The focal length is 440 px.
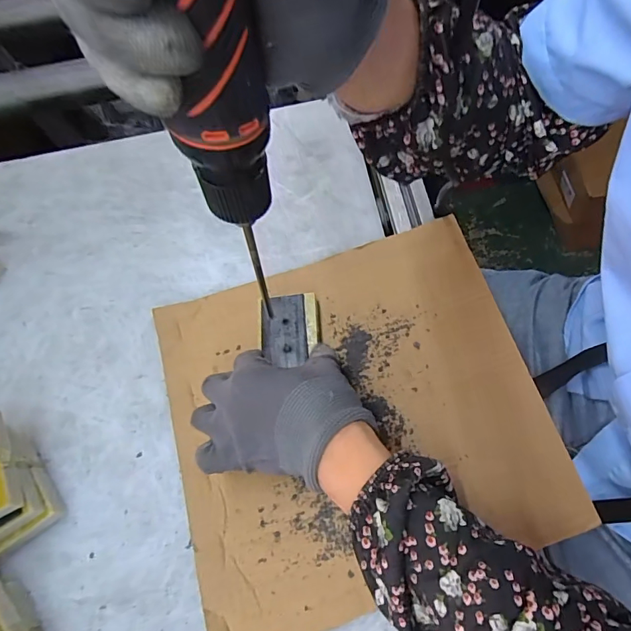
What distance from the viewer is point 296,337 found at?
382mm

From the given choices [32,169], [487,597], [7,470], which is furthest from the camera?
[32,169]

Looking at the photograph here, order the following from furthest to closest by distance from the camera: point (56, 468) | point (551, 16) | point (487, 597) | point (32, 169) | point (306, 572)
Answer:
point (32, 169), point (56, 468), point (306, 572), point (551, 16), point (487, 597)

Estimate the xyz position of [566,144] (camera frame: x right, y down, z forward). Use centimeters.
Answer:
(17.9, -12.0, 29.6)

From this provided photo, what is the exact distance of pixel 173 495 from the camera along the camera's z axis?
0.37 m

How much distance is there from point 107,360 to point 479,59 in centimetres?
37.7

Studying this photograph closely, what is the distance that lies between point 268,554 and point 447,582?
0.546 feet

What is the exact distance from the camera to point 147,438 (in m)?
0.39

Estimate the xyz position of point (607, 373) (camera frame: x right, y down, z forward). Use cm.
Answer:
(25.8, 5.2, 34.9)

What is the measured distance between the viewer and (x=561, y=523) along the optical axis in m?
0.29

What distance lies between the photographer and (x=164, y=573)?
34.7cm

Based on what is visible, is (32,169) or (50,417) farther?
(32,169)

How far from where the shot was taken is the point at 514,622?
185mm

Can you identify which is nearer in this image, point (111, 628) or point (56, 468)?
point (111, 628)

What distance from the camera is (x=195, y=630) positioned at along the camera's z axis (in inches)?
12.84

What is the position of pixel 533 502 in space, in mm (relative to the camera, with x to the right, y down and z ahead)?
(167, 143, 302)

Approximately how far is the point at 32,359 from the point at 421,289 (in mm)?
353

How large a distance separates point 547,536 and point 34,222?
555mm

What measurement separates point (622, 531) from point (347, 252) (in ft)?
1.17

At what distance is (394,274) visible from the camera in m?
0.40

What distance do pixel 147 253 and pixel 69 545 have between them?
26.0cm

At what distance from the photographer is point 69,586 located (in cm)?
35.7

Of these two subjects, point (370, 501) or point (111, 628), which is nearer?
point (370, 501)
